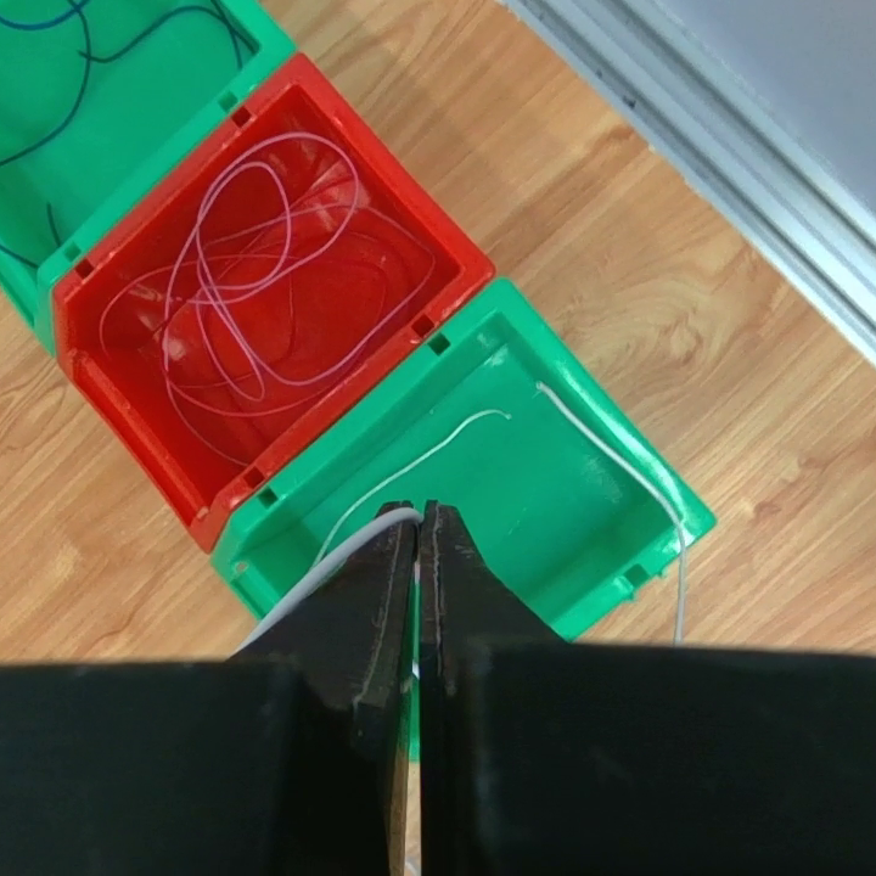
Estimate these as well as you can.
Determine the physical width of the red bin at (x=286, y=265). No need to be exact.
around 12 centimeters
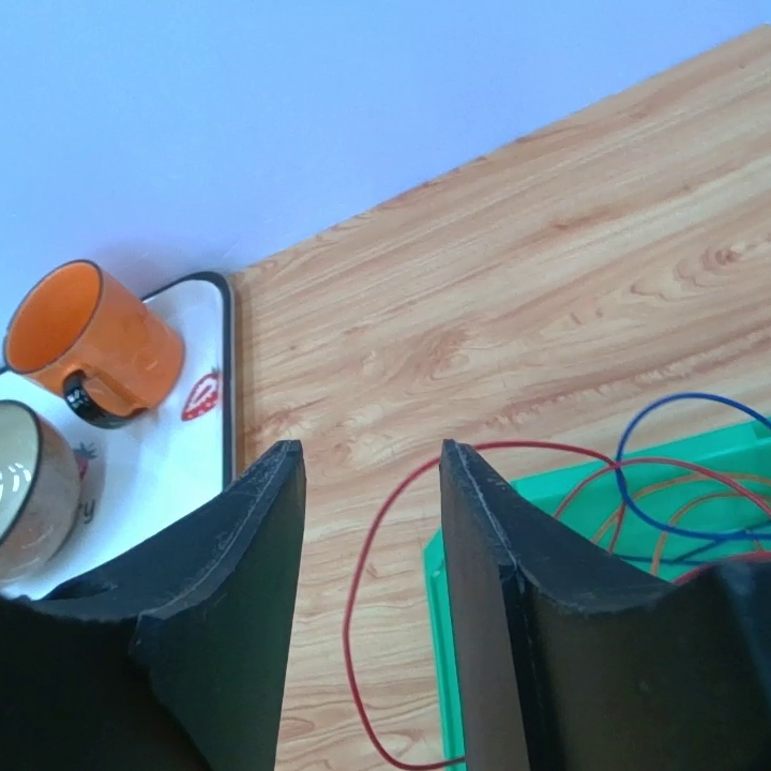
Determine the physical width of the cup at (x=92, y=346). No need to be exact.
around 8 centimeters
